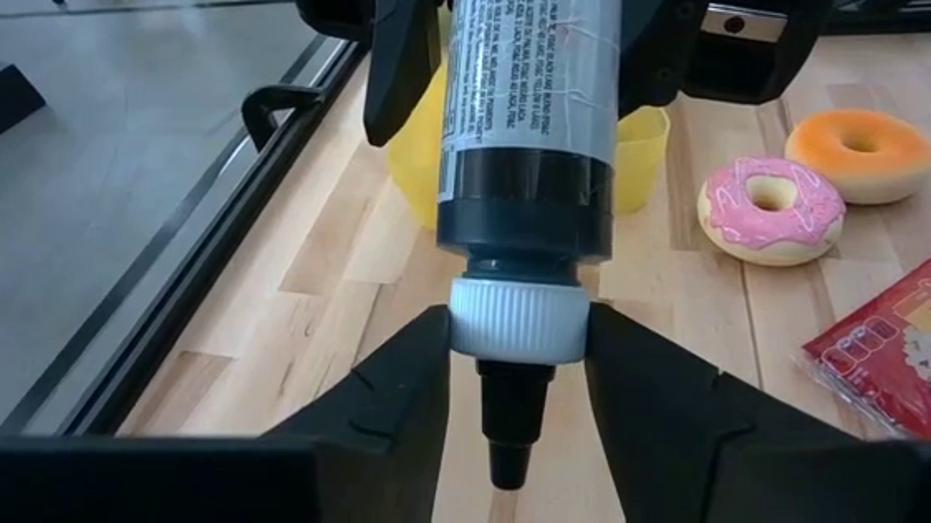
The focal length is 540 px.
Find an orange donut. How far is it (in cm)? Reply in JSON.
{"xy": [858, 144], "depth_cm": 35.9}
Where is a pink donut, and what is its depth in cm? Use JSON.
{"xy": [771, 206], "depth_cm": 34.2}
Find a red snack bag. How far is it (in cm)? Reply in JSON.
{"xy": [906, 355], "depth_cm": 26.4}
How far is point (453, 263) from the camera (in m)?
0.37
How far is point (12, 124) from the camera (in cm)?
251.9
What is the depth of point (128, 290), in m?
1.67
